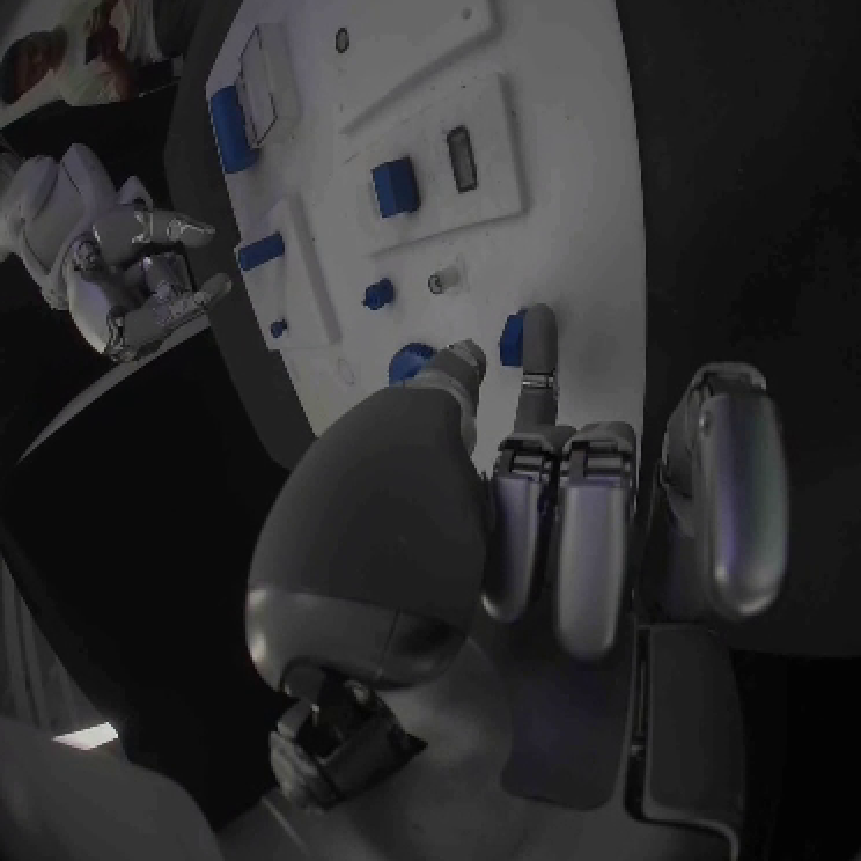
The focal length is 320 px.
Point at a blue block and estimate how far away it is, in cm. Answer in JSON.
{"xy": [396, 186], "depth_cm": 14.0}
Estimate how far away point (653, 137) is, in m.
0.100
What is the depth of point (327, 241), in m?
0.216
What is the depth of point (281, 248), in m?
0.224
